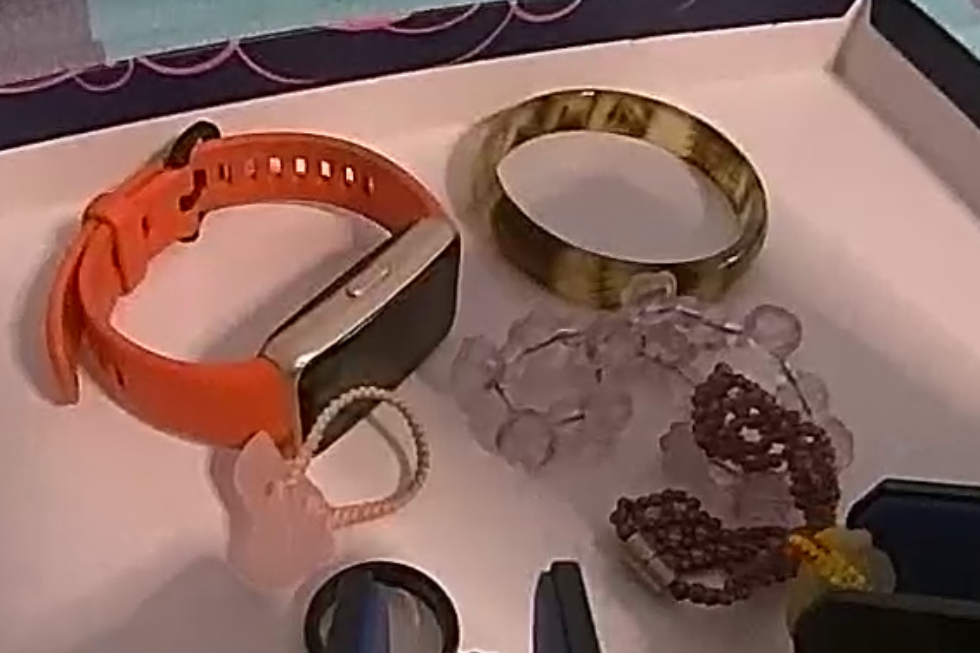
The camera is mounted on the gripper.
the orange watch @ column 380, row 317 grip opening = 6.5 cm
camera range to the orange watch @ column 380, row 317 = 16.4 cm
